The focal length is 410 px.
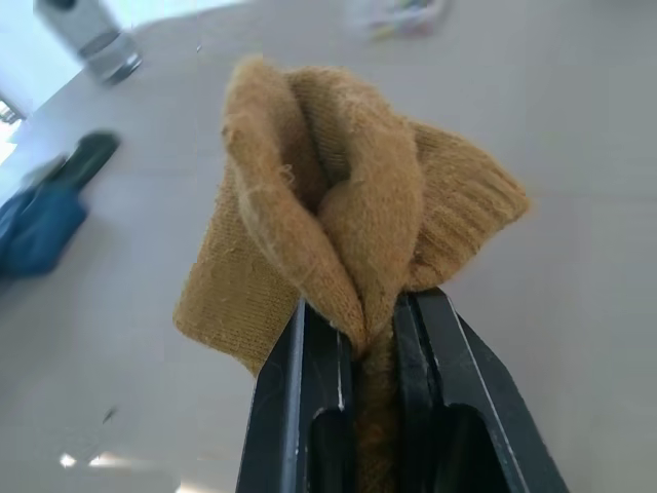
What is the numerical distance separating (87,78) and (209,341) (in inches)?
31.07

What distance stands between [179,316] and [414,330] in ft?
0.21

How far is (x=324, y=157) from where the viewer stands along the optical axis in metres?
0.09

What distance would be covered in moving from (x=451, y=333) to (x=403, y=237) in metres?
0.02

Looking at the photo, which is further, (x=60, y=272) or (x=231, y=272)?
(x=60, y=272)

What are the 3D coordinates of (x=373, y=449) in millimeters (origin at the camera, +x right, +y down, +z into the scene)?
(8, 32, 64)

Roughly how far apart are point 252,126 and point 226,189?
3.1 cm

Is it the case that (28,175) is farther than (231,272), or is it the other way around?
(28,175)

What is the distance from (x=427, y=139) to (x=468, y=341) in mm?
48

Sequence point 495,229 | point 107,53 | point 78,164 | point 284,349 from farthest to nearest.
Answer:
point 107,53
point 78,164
point 495,229
point 284,349

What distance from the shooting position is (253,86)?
0.08m

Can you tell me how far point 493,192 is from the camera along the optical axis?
3.31 inches

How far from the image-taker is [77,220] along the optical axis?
389 mm

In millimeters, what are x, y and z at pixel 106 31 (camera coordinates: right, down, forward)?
(-324, -325, 602)

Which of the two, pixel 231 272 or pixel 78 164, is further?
pixel 78 164

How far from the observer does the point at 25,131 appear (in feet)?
2.17

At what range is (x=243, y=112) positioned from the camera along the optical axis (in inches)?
2.88

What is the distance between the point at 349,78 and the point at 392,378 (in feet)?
0.19

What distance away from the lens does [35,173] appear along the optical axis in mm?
477

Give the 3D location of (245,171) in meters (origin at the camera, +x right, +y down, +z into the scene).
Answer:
(-0.013, -0.013, 0.068)

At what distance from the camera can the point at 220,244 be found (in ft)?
0.33

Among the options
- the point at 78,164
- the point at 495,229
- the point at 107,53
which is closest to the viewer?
the point at 495,229

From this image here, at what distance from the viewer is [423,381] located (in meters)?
0.06
